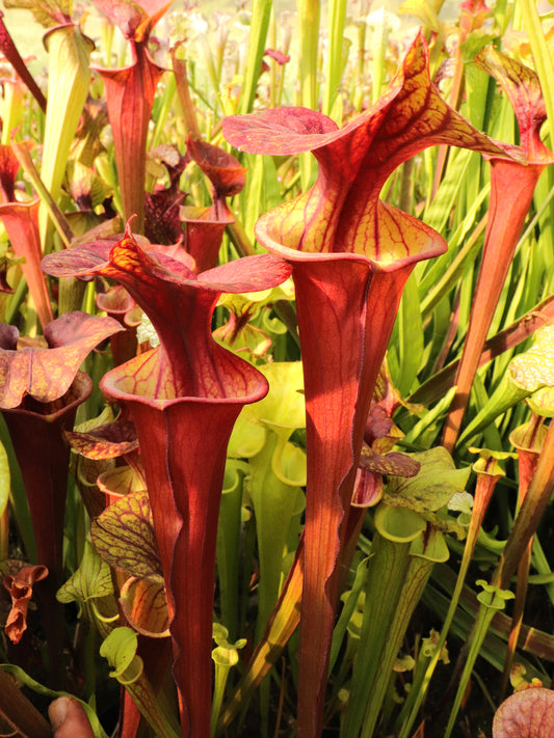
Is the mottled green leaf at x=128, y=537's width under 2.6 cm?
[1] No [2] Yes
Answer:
1
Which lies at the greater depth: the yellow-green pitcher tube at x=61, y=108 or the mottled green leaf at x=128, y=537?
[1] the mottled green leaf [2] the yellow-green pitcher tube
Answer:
2
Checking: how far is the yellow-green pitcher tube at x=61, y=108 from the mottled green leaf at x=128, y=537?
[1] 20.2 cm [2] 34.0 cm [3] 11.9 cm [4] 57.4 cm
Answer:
4
